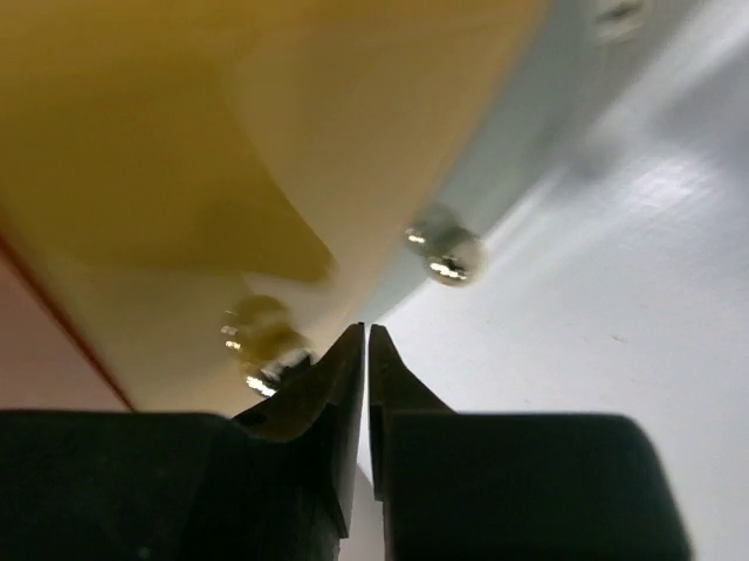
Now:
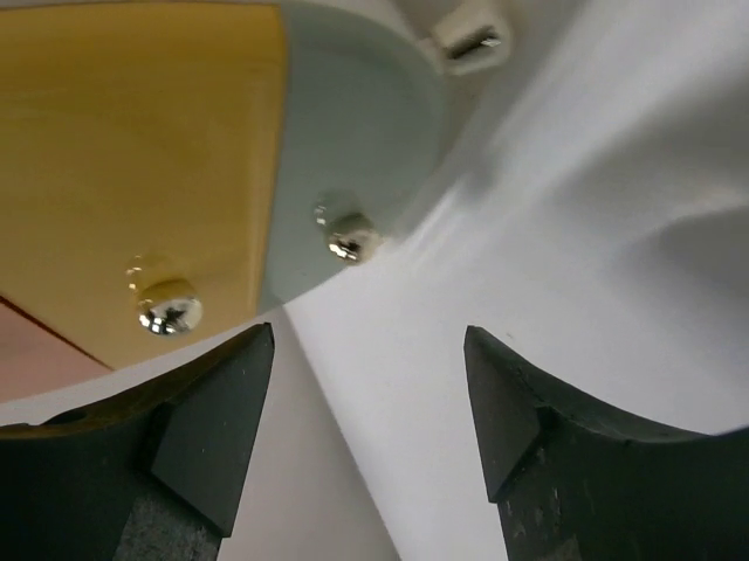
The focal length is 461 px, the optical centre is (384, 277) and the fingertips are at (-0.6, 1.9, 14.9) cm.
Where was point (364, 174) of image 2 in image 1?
[498, 174]
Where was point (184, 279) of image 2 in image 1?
[290, 331]
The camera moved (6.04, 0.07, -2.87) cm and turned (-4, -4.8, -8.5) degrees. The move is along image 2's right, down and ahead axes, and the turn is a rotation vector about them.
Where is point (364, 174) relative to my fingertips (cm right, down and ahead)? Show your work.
In image 1: (498, 174)
Lens distortion: small
Without the rotation = (498, 174) rotated by (4, 4.8, 8.5) degrees = (559, 158)
Shift in x = 559 - 364 = 195 px
Pixels from centre = 559 - 384 = 175 px
Depth = (focal length × move right - pixels from centre × move ahead) / shift = (461 × 6.04 - 175 × (-2.87)) / 195 = (2784.44 - (-502.25)) / 195 = 3286.69 / 195 = 16.9 cm
Right of the camera = (x - centre x) × depth / focal length = (364 - 384) × 16.9 / 461 = -0.7 cm
Down from the camera = (y - centre y) × depth / focal length = (174 - 277) × 16.9 / 461 = -3.8 cm
Offset = (right, down, depth) - fingertips = (-0.7, -3.8, 16.9) - (-0.6, 1.9, 14.9) = (-0.1, -5.7, 2.0) cm
Is that point where the fingertips would close? no
